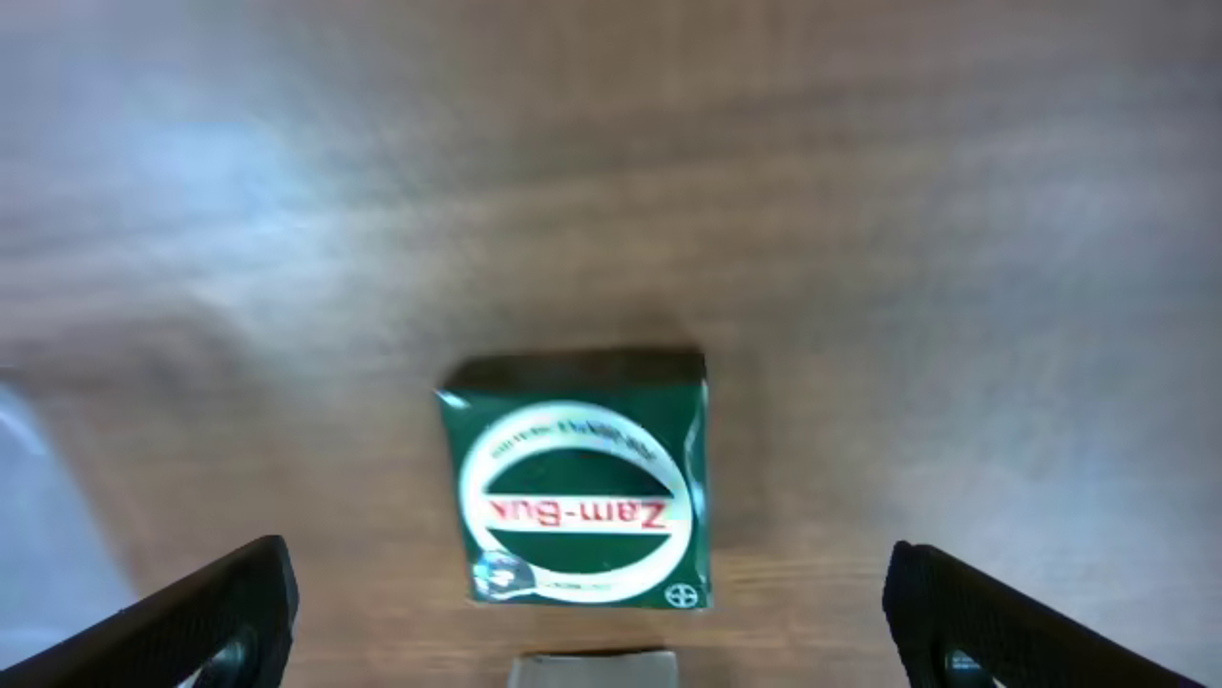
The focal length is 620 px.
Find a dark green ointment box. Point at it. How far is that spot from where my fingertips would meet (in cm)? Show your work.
Where the fingertips would meet: at (604, 569), depth ≈ 9.5 cm
Dark green ointment box: at (575, 427), depth ≈ 14.5 cm
Forward = object depth - fingertip depth = 14.5 - 9.5 = 5.0 cm
Right of the fingertips ≈ -0.7 cm
Down from the fingertips ≈ -1.5 cm
Distance = √(forward² + right² + down²) = √(5.0² + (-0.7)² + (-1.5)²) = 5.3 cm
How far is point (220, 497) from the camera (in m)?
0.194
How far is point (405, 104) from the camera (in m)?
0.152
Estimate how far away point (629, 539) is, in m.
0.152
